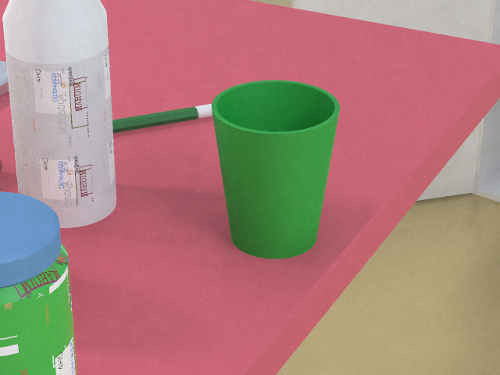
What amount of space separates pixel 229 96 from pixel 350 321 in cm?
109.0

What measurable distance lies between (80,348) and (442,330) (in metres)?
1.178

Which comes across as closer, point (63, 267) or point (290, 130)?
point (63, 267)

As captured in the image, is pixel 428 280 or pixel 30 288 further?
pixel 428 280

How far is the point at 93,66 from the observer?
0.796m

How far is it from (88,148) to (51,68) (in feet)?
0.195

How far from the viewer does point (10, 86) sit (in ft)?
2.653

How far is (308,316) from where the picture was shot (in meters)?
0.775

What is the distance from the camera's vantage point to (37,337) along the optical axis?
0.566 metres

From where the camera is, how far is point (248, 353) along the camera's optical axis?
71.7 cm

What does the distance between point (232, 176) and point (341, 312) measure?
1.118 m

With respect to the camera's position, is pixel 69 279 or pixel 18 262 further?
pixel 69 279

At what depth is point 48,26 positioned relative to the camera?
77.4cm

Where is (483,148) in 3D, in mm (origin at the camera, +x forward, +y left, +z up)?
(2151, -381, 63)

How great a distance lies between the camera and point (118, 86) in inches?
40.64

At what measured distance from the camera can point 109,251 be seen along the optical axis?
0.812 m

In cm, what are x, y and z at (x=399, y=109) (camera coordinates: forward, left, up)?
(99.5, -11.3, 5.9)

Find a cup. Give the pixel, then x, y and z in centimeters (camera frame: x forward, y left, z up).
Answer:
(274, 163), at (76.3, -1.4, 1.4)
